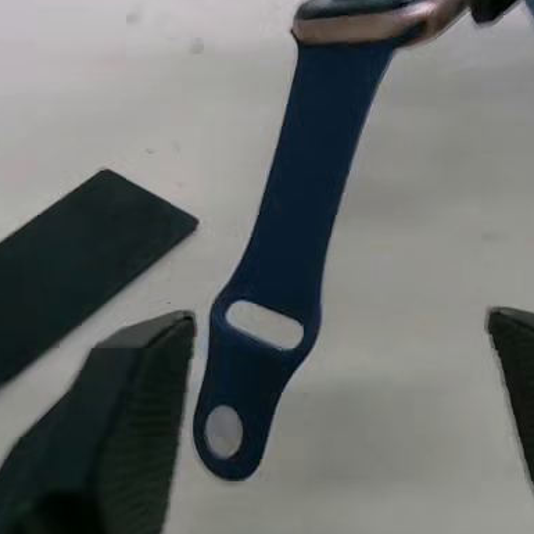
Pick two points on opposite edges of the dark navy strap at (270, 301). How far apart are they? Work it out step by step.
True size ≈ 8.8 cm
Endpoints: (220, 475), (344, 46)
Apparent size = √((344 − 220)² + (475 − 46)²) = 447 px
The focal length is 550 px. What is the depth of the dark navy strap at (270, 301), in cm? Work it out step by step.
Distance from the camera = focal length × true size ÷ apparent size = 550 × 8.8 ÷ 447 = 10.8 cm
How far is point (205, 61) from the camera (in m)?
0.297
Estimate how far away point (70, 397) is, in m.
0.068
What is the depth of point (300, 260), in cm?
10.9
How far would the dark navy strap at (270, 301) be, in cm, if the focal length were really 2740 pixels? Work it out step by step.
Distance from the camera = focal length × true size ÷ apparent size = 2740 × 8.8 ÷ 447 = 53.9 cm
